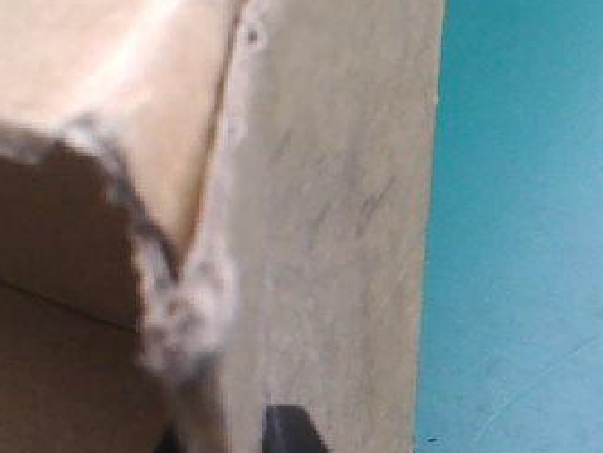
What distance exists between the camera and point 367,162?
13.6 centimetres

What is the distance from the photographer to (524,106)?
330mm

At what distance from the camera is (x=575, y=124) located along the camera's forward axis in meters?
0.322

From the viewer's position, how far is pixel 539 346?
274 mm

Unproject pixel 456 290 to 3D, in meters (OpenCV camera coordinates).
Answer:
(0.049, 0.020, 0.288)

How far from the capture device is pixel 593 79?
334mm

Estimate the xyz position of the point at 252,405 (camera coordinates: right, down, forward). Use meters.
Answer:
(-0.005, 0.019, 0.093)

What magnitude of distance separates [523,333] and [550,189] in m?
0.057

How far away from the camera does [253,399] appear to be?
9.5 cm

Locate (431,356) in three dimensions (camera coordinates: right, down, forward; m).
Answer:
(0.040, 0.040, 0.275)

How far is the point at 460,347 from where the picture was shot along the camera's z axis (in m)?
0.276

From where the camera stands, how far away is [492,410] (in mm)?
263

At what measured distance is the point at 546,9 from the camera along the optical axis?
0.359 m
